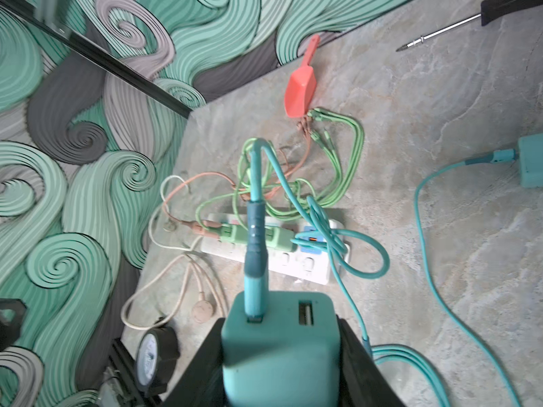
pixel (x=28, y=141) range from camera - 59 cm
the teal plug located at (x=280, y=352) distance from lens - 7 cm
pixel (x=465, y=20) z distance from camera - 27 cm
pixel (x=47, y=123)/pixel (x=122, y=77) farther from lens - pixel (x=122, y=77)
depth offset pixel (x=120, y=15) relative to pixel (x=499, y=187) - 33 cm
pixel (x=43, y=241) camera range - 61 cm
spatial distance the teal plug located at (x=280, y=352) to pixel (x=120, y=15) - 75 cm
